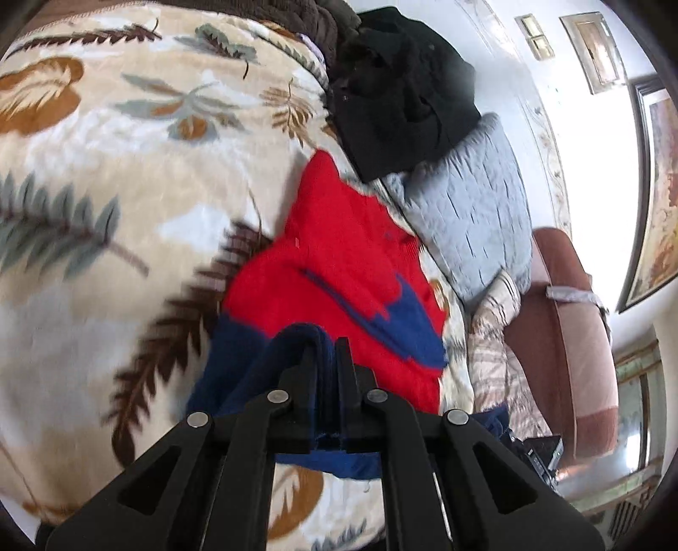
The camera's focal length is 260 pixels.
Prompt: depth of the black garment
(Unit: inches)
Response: 15.4 inches.

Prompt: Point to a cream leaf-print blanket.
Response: (126, 169)

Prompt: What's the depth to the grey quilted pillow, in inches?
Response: 20.7 inches.

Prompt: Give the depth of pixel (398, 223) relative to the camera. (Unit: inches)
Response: 20.0 inches.

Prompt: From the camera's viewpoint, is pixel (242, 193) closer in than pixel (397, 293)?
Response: Yep.

